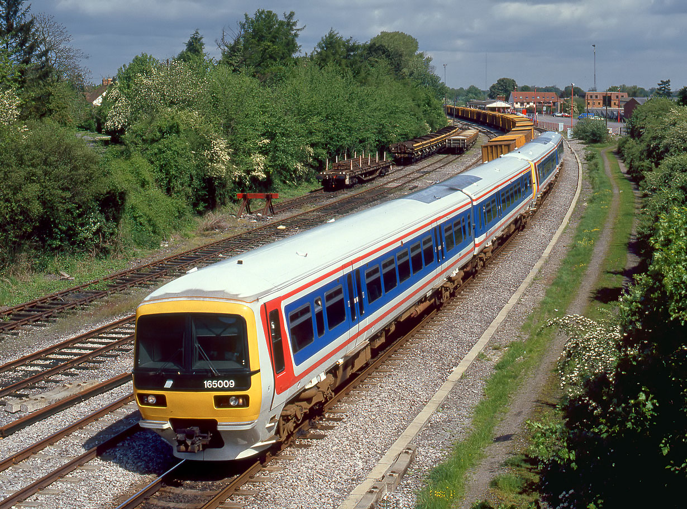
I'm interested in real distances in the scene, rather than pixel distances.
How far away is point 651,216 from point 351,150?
29.6 m

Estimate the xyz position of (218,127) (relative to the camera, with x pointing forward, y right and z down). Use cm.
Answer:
(3266, -622, -629)

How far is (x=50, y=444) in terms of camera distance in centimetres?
1023

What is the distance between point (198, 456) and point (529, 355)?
7.82m

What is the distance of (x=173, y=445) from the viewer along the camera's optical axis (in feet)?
30.1

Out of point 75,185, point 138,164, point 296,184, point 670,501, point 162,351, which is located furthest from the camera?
point 296,184

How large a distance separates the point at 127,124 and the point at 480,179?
70.3 feet

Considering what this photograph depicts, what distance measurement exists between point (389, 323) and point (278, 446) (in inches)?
175

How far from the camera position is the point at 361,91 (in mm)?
52031

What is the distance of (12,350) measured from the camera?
49.9ft

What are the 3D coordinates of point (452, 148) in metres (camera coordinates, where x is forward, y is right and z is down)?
(58.47, 9.70, -9.43)

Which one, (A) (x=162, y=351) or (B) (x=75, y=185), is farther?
(B) (x=75, y=185)

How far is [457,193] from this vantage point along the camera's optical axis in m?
18.9

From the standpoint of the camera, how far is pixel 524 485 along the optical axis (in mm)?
8812

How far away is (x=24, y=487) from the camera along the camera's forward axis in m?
8.83

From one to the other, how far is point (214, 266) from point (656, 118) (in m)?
50.6

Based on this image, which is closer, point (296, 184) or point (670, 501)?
point (670, 501)

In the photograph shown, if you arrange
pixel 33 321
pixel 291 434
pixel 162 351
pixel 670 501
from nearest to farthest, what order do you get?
pixel 670 501 → pixel 162 351 → pixel 291 434 → pixel 33 321

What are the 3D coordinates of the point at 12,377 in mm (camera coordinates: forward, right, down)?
(13352, -6725, 2493)

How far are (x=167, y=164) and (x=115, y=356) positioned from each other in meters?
15.3

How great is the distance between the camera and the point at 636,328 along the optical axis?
6777mm

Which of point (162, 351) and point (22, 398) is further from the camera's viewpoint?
point (22, 398)

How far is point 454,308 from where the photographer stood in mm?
17797
